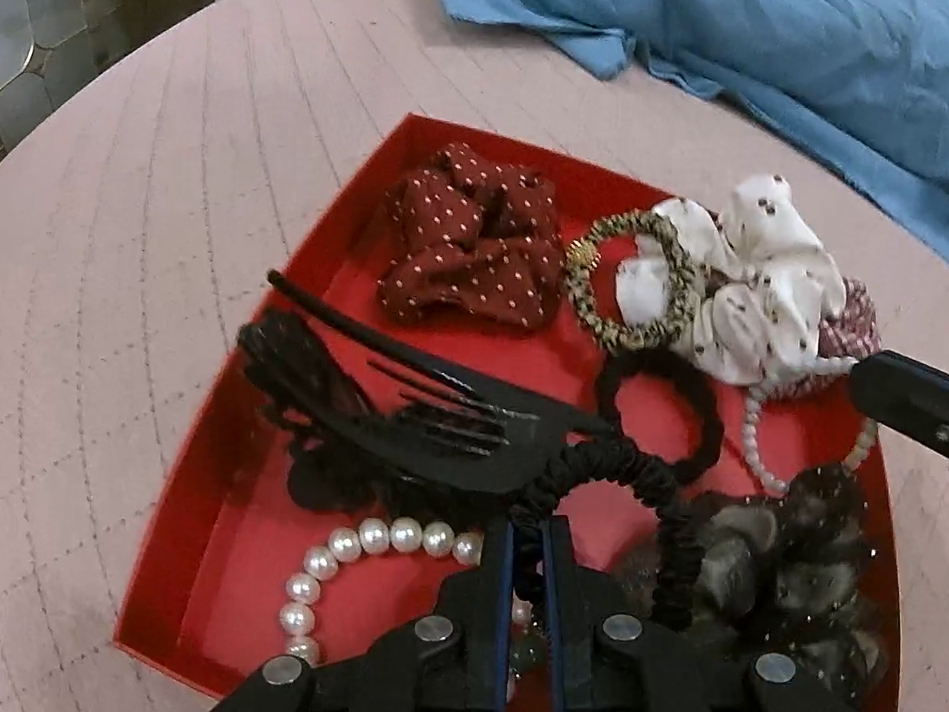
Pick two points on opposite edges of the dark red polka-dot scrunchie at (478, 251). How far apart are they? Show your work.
True span ~ 6.6 cm
Edge pixels: (393, 230), (563, 243)
Apparent span = sqrt((563 - 393)**2 + (243 - 230)**2) = 170 px
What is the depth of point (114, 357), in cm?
14.1
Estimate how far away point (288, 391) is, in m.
0.100
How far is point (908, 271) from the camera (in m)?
0.341
